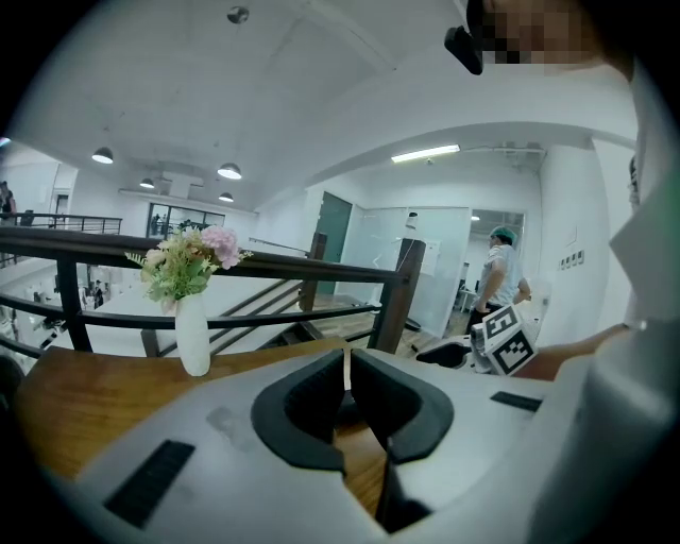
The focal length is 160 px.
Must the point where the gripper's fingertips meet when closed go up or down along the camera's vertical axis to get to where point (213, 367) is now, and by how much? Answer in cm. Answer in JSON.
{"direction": "down", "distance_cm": 19.2}

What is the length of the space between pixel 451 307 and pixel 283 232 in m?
3.815

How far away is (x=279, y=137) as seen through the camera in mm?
2641

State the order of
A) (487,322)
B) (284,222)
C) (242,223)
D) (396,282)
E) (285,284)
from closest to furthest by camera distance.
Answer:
(487,322) → (396,282) → (285,284) → (284,222) → (242,223)

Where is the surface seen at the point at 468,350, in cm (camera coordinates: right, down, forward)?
(21.9, 14.2, 22.5)

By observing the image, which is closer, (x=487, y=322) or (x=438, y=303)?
(x=487, y=322)

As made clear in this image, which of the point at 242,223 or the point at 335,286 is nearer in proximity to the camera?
the point at 335,286

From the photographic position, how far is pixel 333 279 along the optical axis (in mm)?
673

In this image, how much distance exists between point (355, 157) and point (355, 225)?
2.275 meters

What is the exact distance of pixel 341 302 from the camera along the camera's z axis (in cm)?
350.2

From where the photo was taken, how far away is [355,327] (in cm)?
232.5

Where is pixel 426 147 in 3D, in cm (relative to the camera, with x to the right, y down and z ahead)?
(71.0, -106.2, 109.5)

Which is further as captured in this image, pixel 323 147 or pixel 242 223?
pixel 242 223

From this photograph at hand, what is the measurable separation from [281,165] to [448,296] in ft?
15.006

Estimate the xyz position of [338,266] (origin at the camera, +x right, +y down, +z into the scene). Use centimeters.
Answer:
(-2.4, -1.7, 67.0)

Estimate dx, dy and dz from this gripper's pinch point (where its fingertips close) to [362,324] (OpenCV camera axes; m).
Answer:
(0.293, 0.823, 2.386)

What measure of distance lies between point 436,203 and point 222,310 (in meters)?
3.698

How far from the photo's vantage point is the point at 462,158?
217.0cm

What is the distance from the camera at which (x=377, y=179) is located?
363.9 cm

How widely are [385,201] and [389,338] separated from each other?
3190 mm

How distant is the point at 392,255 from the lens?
3297 millimetres

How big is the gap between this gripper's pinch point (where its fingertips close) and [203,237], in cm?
30.9

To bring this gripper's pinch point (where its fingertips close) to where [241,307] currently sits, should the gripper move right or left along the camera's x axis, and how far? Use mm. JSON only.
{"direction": "left", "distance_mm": 1195}

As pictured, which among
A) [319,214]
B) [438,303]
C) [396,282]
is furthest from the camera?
[319,214]

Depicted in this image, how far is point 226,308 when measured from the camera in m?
1.566

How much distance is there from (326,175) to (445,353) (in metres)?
2.479

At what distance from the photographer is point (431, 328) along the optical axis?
8.395ft
